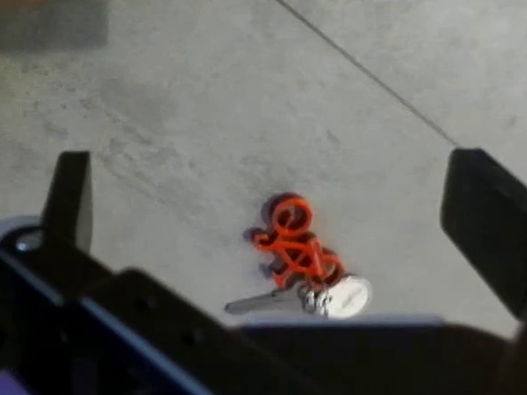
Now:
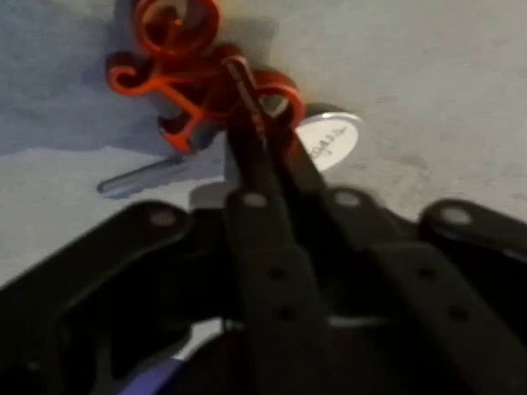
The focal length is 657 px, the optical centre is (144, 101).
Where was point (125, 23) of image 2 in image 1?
[265, 214]
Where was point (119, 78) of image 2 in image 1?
[260, 240]
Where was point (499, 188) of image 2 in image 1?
hidden
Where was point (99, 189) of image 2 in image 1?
[226, 307]
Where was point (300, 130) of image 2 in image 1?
[340, 285]
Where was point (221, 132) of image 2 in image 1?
[300, 280]
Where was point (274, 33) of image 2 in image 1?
[333, 230]
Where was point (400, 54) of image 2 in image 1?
[390, 252]
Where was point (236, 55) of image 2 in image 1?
[315, 238]
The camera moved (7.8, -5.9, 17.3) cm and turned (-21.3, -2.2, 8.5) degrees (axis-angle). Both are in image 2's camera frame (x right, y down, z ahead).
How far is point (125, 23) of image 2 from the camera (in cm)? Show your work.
Same point in image 1: (265, 214)
Lens distortion: small
Corrected for the turn = (265, 214) rotated by (21.3, 2.2, -8.5) degrees = (290, -54)
Parallax in x = 290 − 125 = 165 px
Pixels from centre = 290 − 144 = 146 px
Depth = (focal length × move right − pixels from centre × move ahead) / parallax = (657 × 7.8 − 146 × 17.3) / 165 = (5124.6 − 2525.8) / 165 = 2598.8 / 165 = 15.8 cm
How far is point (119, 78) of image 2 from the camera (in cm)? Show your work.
Same point in image 1: (260, 240)
Lens distortion: small
Corrected for the turn = (260, 240) rotated by (21.3, 2.2, -8.5) degrees = (287, -27)
Parallax in x = 287 − 119 = 168 px
Pixels from centre = 287 − 144 = 143 px
Depth = (focal length × move right − pixels from centre × move ahead) / parallax = (657 × 7.8 − 143 × 17.3) / 168 = (5124.6 − 2473.9) / 168 = 2650.7 / 168 = 15.8 cm
